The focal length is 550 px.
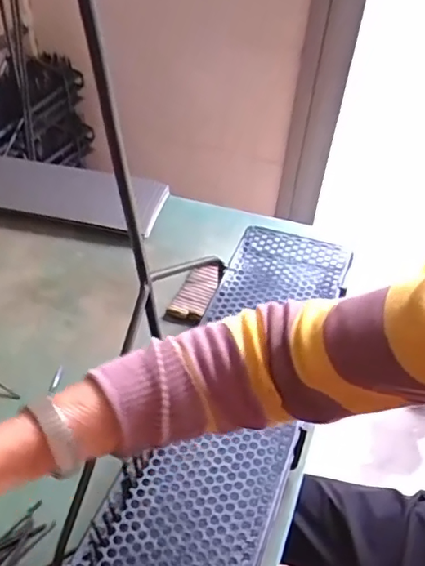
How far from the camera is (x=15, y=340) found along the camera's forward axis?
72.3 centimetres

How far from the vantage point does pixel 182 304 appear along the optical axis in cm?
78.3

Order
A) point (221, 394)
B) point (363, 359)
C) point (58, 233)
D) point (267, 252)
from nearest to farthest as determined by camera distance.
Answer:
point (363, 359)
point (221, 394)
point (267, 252)
point (58, 233)

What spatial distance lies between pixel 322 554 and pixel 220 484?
22.4 cm

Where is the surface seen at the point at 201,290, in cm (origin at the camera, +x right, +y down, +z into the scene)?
(-1.7, 1.4, 81.0)

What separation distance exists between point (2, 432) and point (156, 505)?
0.203 meters

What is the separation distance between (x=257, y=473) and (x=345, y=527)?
0.203 metres

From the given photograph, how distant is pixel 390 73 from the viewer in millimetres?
1103

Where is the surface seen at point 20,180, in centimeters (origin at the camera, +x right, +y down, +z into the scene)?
(-37.5, -19.3, 110.1)

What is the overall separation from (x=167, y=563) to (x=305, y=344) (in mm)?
226

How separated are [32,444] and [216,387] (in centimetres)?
12.6

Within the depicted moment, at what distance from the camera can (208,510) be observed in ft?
1.500

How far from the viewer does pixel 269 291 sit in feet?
2.316

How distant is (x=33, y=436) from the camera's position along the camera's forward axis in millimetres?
311

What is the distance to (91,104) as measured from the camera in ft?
6.439

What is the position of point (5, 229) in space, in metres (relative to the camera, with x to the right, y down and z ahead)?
(-0.338, -0.082, 0.902)

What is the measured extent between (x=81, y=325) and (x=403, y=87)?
31.22 inches

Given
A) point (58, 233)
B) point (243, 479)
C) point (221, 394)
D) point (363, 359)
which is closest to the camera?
point (363, 359)

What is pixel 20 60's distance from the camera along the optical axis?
1537 millimetres

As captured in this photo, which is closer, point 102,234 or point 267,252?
point 267,252

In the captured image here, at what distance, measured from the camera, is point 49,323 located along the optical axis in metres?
0.757

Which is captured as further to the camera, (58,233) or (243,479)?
(58,233)

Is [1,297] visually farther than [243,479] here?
Yes
